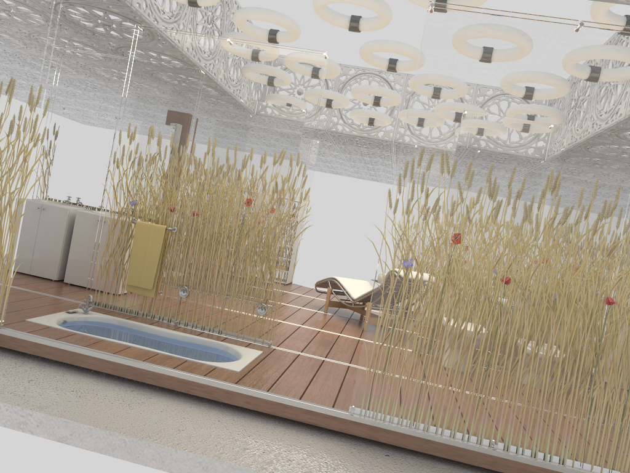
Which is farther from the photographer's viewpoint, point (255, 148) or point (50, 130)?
point (50, 130)

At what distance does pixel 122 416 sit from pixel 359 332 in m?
3.59

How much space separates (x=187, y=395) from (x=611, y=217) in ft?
9.49

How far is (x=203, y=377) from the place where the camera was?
361 cm

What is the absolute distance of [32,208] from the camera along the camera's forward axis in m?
5.86

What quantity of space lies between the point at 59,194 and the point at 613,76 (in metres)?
5.76

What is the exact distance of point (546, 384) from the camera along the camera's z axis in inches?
127

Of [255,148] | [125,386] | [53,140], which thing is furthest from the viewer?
[53,140]

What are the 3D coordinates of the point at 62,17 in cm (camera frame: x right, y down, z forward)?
(-272, -235, 587)

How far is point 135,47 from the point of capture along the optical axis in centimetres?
497

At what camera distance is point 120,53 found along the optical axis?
6.98 meters

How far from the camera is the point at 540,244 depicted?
324cm

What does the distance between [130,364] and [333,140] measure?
298 inches

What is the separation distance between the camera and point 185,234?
4.88m

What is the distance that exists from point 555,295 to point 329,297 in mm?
4218

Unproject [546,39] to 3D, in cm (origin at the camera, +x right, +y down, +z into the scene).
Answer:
(137, -117, 324)

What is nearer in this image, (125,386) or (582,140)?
(582,140)

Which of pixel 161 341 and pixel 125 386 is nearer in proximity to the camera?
pixel 125 386

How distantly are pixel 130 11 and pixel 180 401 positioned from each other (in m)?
3.75

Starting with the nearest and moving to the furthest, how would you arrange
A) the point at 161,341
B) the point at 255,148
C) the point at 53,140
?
1. the point at 161,341
2. the point at 255,148
3. the point at 53,140

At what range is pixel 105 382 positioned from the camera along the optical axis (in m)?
3.62

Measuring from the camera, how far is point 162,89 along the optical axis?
4930mm

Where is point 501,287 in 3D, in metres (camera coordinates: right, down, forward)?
(1.12, 0.30, 3.27)
